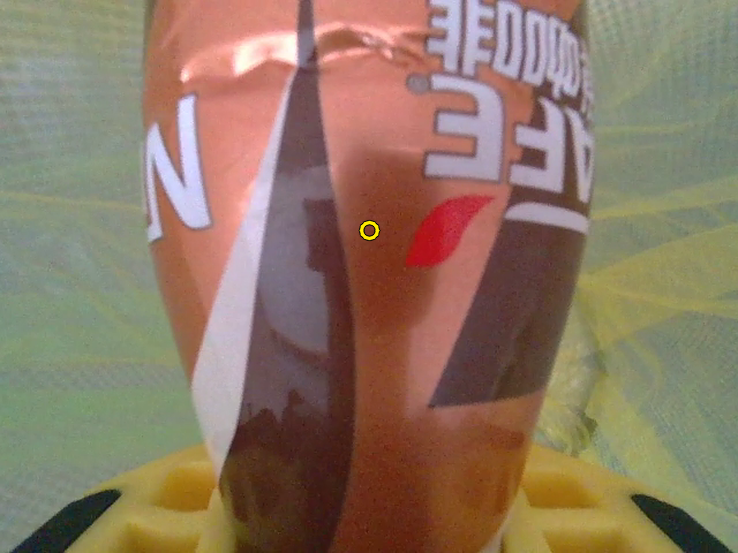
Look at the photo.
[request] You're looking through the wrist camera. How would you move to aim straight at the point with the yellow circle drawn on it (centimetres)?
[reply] Correction is 0.1 cm left and 5.7 cm up.
